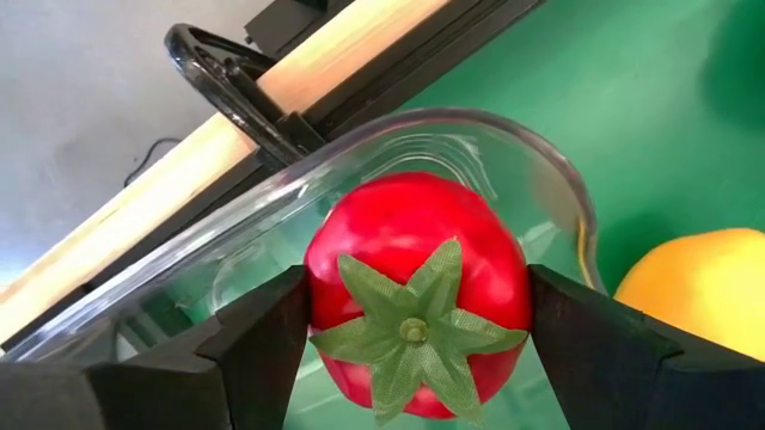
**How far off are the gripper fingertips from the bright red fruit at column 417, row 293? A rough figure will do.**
2 cm.

